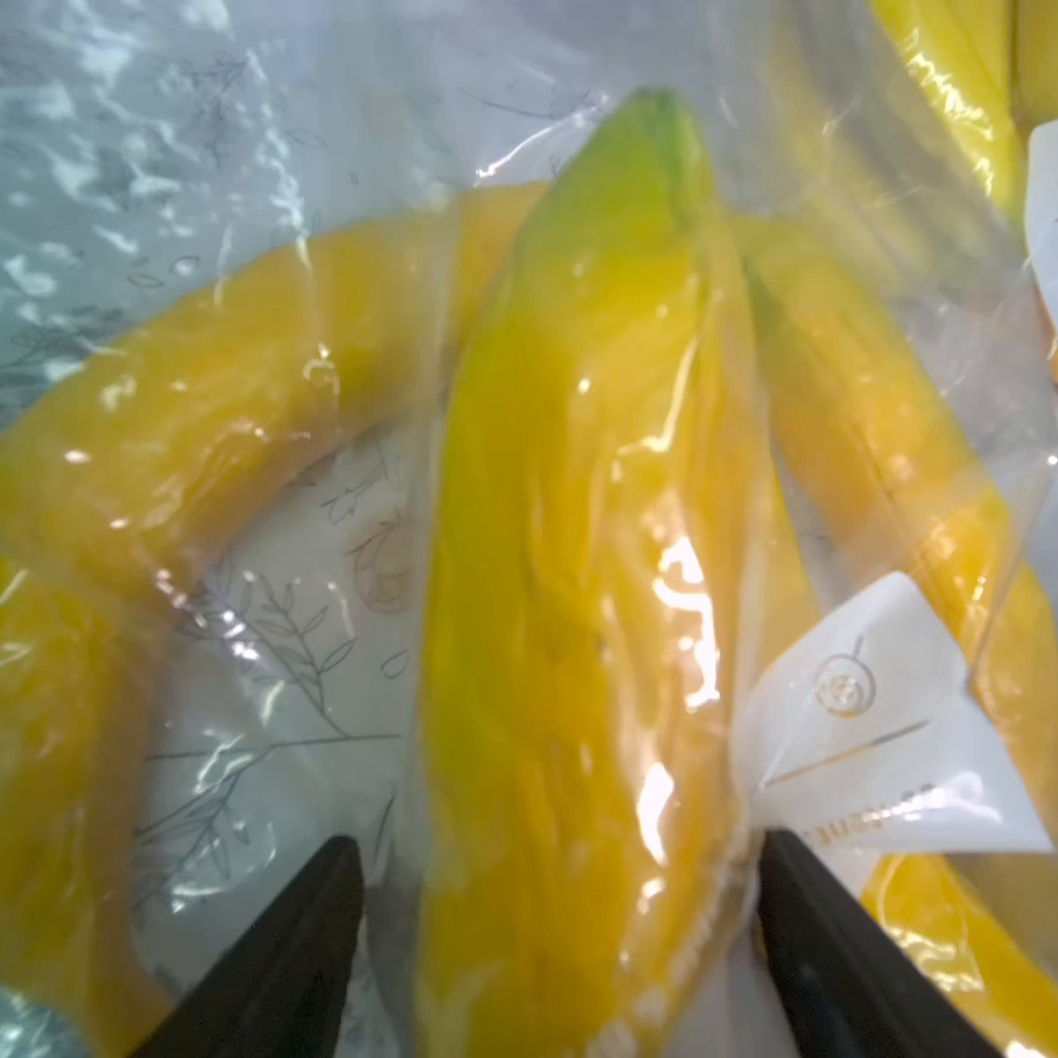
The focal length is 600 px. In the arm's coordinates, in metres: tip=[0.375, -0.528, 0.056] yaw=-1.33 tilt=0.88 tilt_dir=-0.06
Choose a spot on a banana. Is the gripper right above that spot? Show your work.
Banana: pixel (605, 894)
Where the gripper would land: (552, 861)
Offset right in the image: about -0.005 m (measured parallel to the ground, though from here the point appears right of the landing spot)
Offset up in the image: about 0.001 m
Image right, in the arm's axes = (cos(yaw), sin(yaw)) = (cos(-1.33), sin(-1.33)) = (0.238, -0.971)
Image up, in the arm's axes = (-sin(yaw), cos(yaw)) = (0.971, 0.238)
Move = offset right * image right + offset up * image up = -0.005 * (0.238, -0.971) + 0.001 * (0.971, 0.238) = (0.000, 0.005) m
New position = tip + move = (0.375, -0.528) + (0.000, 0.005) = (0.375, -0.523) m
Length of the move = sqrt(0.000^2 + 0.005^2) = 0.005 m
Lined up (within 0.02 m)? 0.005 < 0.02, so yes
